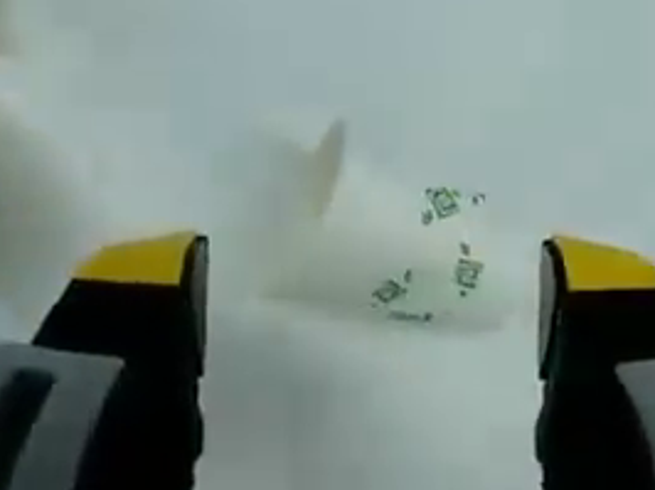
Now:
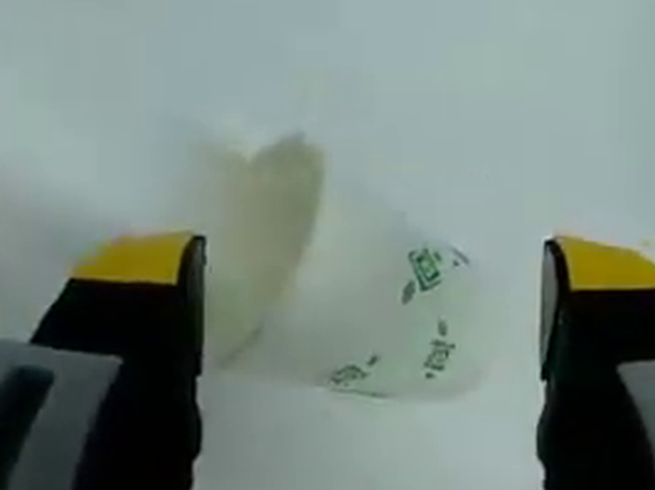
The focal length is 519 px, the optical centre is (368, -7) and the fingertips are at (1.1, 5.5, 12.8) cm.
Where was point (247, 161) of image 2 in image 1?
[309, 154]
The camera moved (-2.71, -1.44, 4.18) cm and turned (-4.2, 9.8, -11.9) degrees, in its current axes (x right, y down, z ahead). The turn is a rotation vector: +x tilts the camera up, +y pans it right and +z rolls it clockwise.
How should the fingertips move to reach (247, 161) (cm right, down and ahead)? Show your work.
Same point in image 1: (309, 154)
Lens distortion: small
Without the rotation = (309, 154) rotated by (4.2, -9.8, 11.9) degrees = (190, 94)
Parallax in y = 94 - 161 = -67 px
Pixels from centre = 94 - (-7) = 101 px
Depth = (focal length × move down - pixels from centre × move ahead) / parallax = (519 × (-1.44) - 101 × 4.18) / (-67) = (-747.36 - 422.18) / (-67) = -1169.54 / (-67) = 17.5 cm
Right of the camera ≈ -4.3 cm
Down from the camera ≈ 6.0 cm
Offset = (right, down, depth) - fingertips = (-4.3, 6.0, 17.5) - (1.1, 5.5, 12.8) = (-5.4, 0.5, 4.7) cm
If I closed now, would that point be between the fingertips? no
